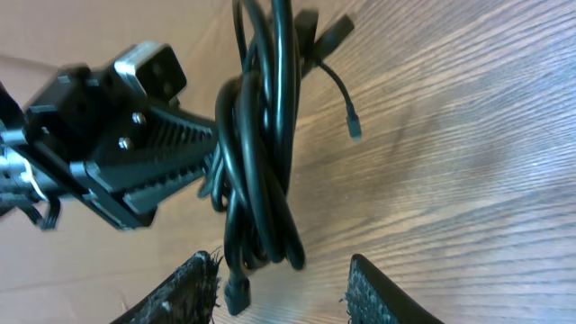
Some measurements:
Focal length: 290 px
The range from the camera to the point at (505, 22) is 254 millimeters.
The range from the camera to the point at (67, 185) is 164 millimeters.
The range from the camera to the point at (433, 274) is 292 millimeters.
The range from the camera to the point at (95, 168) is 153 millimeters.
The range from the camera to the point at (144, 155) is 163 millimeters.
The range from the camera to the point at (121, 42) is 786 millimeters.
